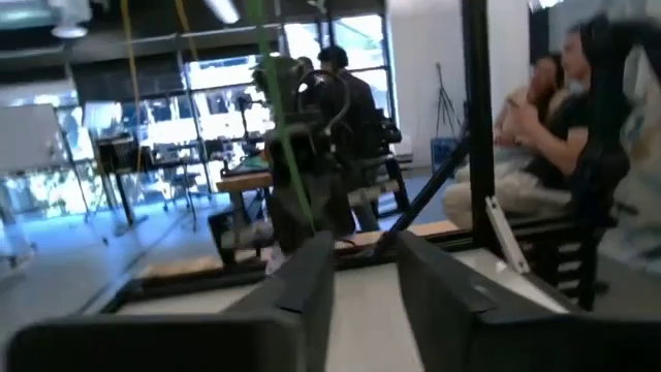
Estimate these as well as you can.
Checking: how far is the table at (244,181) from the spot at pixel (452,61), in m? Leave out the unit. 4.11
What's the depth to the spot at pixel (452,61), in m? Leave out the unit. 4.88
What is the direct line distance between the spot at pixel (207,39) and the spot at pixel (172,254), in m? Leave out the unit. 2.77
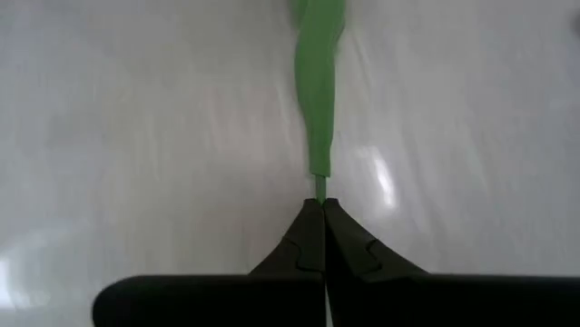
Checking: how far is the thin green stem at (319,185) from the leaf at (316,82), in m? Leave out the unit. 0.04
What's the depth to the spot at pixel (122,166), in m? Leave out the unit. 0.11
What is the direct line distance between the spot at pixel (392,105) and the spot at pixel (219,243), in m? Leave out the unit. 0.08
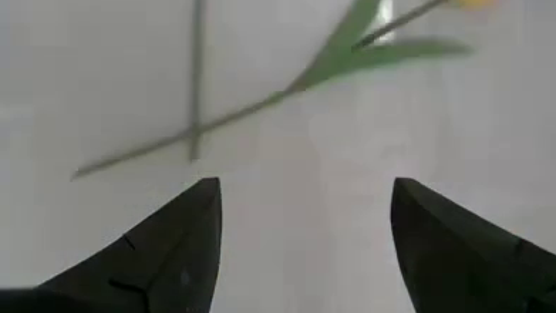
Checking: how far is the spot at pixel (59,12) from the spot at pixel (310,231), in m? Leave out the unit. 0.24
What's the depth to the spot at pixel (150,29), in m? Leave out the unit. 0.31
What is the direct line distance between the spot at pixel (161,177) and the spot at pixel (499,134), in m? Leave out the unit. 0.24
